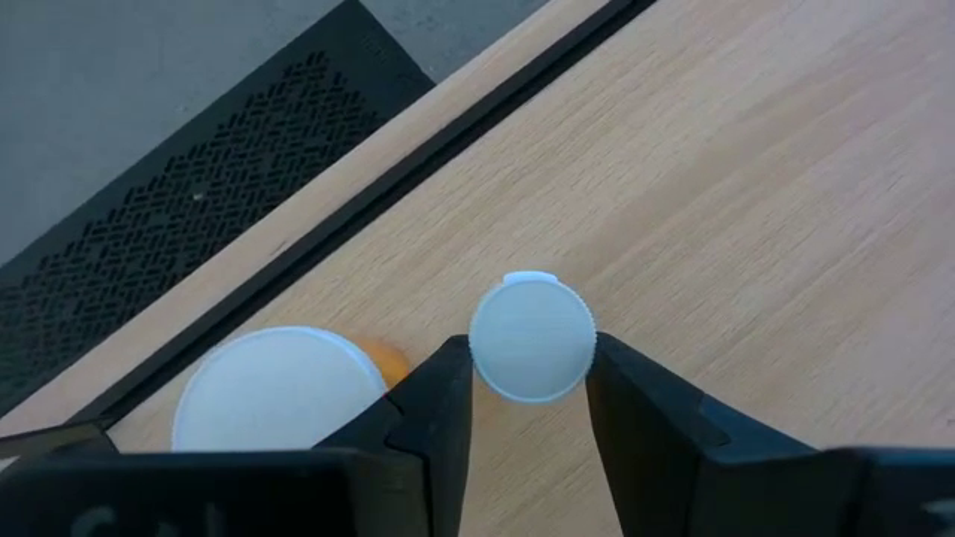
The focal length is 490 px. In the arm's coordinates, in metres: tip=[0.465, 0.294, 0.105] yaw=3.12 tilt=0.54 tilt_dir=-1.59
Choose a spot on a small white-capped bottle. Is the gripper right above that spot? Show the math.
Small white-capped bottle: pixel (533, 336)
Where the gripper would land: (527, 357)
Error right in the picture ≈ 0.000 m
Error up in the picture ≈ 0.004 m
Picture right, in the arm's axes = (cos(yaw), sin(yaw)) = (cos(3.12), sin(3.12)) = (-1.000, 0.022)
Picture up, in the arm's axes = (-sin(yaw), cos(yaw)) = (-0.022, -1.000)
Move = error right × picture right + error up × picture up = 0.000 × (-1.000, 0.022) + 0.004 × (-0.022, -1.000) = (0.000, -0.004) m
New position = tip + move = (0.465, 0.294) + (0.000, -0.004) = (0.465, 0.290) m
Distance to move = √(0.000² + (-0.004)²) = 0.004 m
Lined up (within 0.02 m)? 0.004 < 0.02, so yes
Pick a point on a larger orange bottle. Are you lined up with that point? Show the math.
Larger orange bottle: pixel (276, 391)
Where the gripper would land: (527, 357)
Error right in the picture ≈ -0.052 m
Error up in the picture ≈ -0.007 m
Picture right, in the arm's axes = (cos(yaw), sin(yaw)) = (cos(3.12), sin(3.12)) = (-1.000, 0.022)
Picture up, in the arm's axes = (-sin(yaw), cos(yaw)) = (-0.022, -1.000)
Move = error right × picture right + error up × picture up = -0.052 × (-1.000, 0.022) + (-0.007) × (-0.022, -1.000) = (0.052, 0.006) m
New position = tip + move = (0.465, 0.294) + (0.052, 0.006) = (0.517, 0.300) m
Distance to move = √(0.052² + 0.006²) = 0.052 m
Lined up (within 0.02 m)? 0.052 ≥ 0.02, so no
